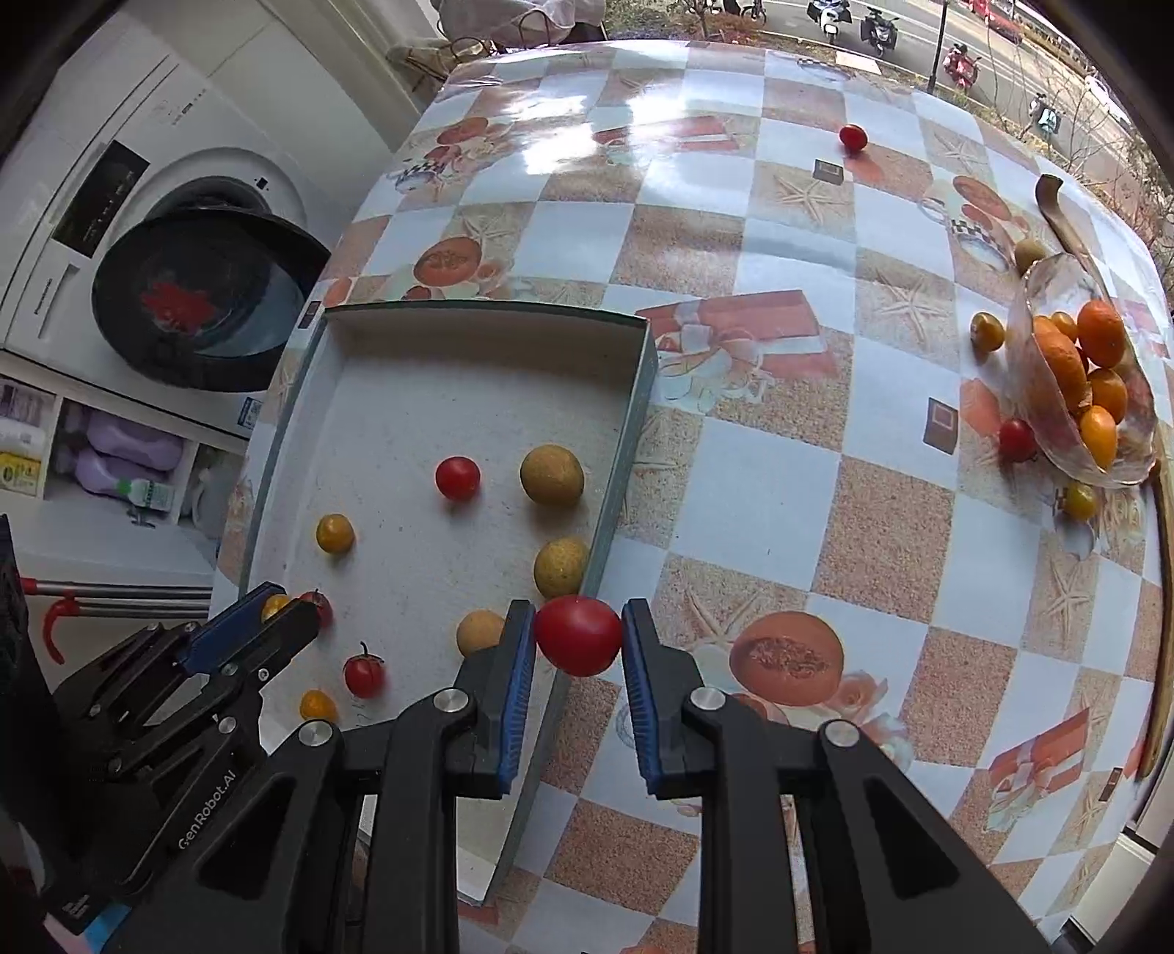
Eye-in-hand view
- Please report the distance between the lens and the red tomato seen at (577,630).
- ~108 mm
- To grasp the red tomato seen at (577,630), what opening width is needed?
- ~22 mm
